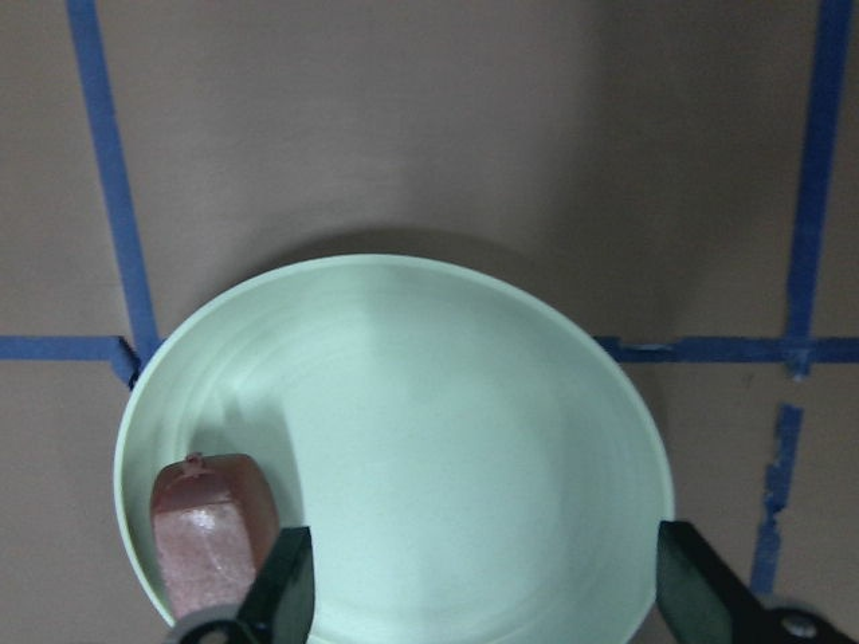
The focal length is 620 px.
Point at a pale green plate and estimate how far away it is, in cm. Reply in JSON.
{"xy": [466, 456], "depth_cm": 23.8}
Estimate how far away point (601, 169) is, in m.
0.207
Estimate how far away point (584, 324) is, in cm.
22.4
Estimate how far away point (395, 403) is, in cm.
23.4
